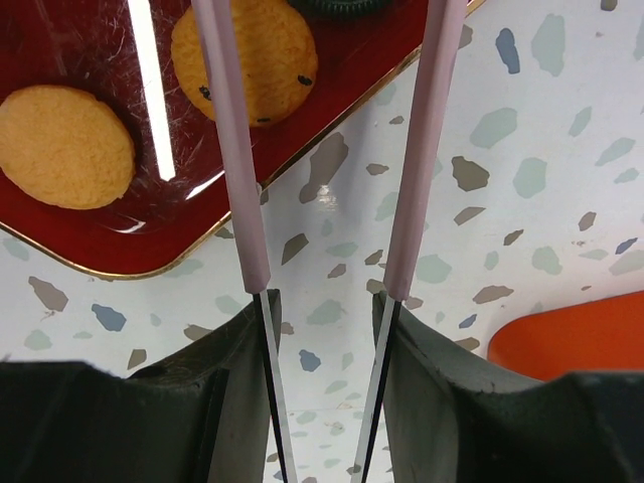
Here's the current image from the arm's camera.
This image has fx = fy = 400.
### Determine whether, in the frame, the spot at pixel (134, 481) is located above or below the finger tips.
Below.

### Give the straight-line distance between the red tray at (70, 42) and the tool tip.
11.4 cm.

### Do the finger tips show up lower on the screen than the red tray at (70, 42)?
Yes.

